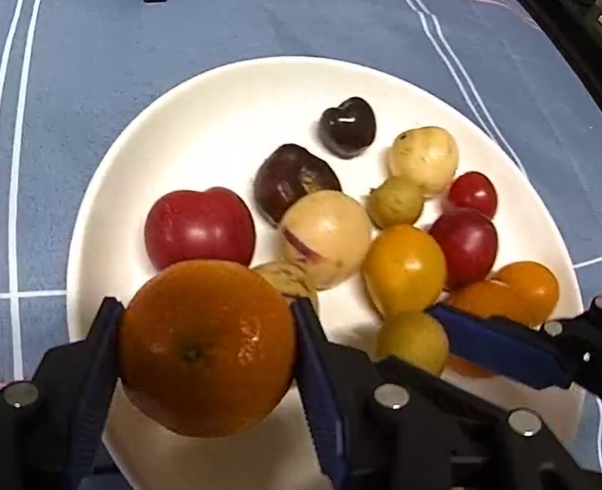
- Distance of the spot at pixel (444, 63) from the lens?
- around 0.328 meters
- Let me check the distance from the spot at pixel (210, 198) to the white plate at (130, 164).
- around 0.041 meters
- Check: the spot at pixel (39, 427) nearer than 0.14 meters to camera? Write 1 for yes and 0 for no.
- 1
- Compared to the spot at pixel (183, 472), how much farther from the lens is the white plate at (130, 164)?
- around 0.035 meters
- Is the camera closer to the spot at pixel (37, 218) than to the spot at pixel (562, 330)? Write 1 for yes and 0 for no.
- 0
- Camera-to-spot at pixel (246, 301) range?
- around 0.106 meters
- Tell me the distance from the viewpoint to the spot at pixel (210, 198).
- around 0.165 meters
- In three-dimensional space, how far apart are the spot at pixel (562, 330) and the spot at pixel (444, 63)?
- around 0.252 meters
